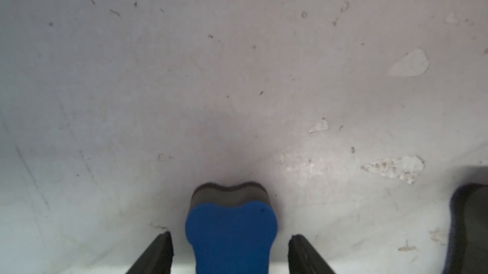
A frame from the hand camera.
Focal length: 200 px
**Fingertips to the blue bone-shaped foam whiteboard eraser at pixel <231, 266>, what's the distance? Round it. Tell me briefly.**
About 1 cm.

